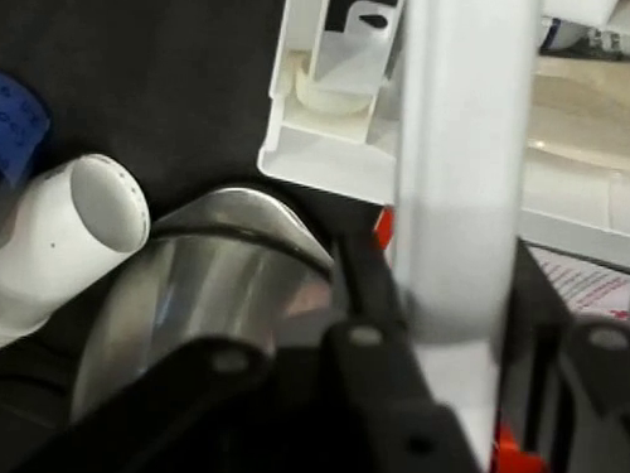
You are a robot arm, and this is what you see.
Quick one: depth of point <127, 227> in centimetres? roughly 46.5 cm
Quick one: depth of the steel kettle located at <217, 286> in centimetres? roughly 46.5 cm
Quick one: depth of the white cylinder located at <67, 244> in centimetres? roughly 43.9 cm
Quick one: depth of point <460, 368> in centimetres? roughly 14.9 cm
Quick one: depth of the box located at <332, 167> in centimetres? roughly 40.2 cm
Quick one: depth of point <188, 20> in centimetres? roughly 40.3 cm
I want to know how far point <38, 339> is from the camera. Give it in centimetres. roughly 56.1 cm
